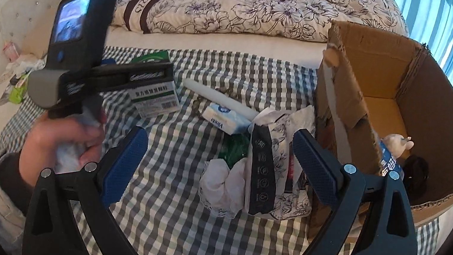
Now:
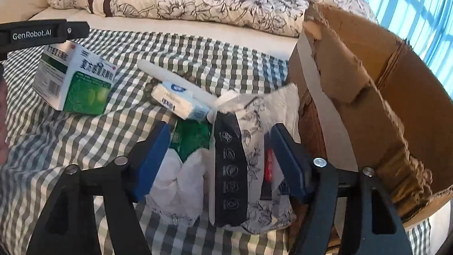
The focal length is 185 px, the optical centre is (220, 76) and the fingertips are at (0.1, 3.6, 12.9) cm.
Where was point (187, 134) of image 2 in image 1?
[232, 145]
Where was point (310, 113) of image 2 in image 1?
[330, 126]
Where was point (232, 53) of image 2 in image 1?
[267, 67]
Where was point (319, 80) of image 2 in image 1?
[335, 103]
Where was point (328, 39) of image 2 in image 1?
[342, 69]
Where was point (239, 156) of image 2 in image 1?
[269, 159]
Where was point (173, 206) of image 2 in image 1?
[220, 204]
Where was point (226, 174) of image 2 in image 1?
[259, 173]
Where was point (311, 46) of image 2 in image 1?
[331, 69]
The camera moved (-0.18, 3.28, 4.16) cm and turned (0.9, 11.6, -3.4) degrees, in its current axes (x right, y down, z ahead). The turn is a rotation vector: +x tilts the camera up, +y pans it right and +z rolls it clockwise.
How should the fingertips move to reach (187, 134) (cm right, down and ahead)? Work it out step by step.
Same point in image 1: (232, 145)
Lens distortion: small
Without the rotation = (232, 145) rotated by (-0.9, -11.6, 3.4) degrees = (190, 149)
Disparity in y = 149 - 134 = 15 px
Pixels from centre = 149 - 76 = 73 px
Depth = (focal length * move down - pixels from centre * move ahead) / disparity = (185 * 3.28 - 73 * 4.16) / 15 = (606.8 - 303.68) / 15 = 303.12 / 15 = 20.2 cm
Right of the camera: about -3.8 cm
Down from the camera: about 6.6 cm
Offset = (right, down, depth) - fingertips = (-3.8, 6.6, 20.2) - (0.1, 3.6, 12.9) = (-3.9, 3.0, 7.3) cm
Between the fingers? no
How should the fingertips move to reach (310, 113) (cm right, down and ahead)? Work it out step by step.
Same point in image 1: (330, 126)
Lens distortion: too large to triangulate
Estimated depth: about 16.2 cm
Right of the camera: about 8.7 cm
Down from the camera: about 3.6 cm
Offset = (right, down, depth) - fingertips = (8.7, 3.6, 16.2) - (0.1, 3.6, 12.9) = (8.6, 0.0, 3.3) cm
Between the fingers? no
